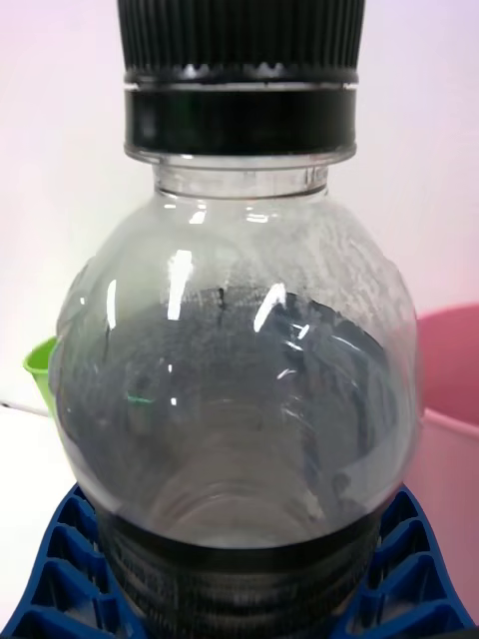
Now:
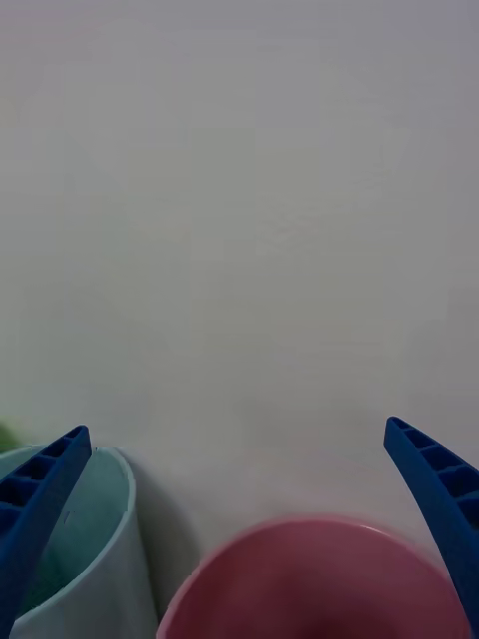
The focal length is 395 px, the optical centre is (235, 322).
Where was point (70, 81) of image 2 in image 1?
out of view
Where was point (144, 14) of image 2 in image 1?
out of view
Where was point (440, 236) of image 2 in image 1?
out of view
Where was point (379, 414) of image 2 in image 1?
out of view
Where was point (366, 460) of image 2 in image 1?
out of view
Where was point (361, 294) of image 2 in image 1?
out of view
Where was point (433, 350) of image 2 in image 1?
out of view
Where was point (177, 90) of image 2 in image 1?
out of view
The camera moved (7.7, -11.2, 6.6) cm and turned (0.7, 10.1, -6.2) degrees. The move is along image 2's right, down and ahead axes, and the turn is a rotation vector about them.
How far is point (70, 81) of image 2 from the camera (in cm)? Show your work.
Same point in image 1: out of view, so can't triangulate
Depth ≈ 23.3 cm
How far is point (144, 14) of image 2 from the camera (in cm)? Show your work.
Same point in image 1: out of view, so can't triangulate
Depth ≈ 20.6 cm
